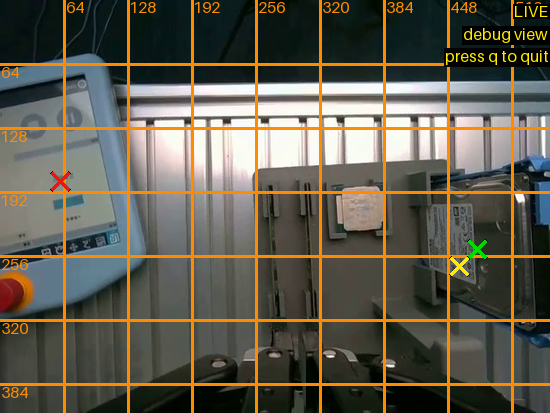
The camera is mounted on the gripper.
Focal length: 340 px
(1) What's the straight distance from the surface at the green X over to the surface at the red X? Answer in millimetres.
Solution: Around 366 mm.
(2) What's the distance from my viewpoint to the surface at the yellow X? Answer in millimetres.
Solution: Around 276 mm.
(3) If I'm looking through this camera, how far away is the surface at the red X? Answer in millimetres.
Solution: Around 318 mm.
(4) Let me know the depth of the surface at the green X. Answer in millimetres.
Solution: Around 251 mm.
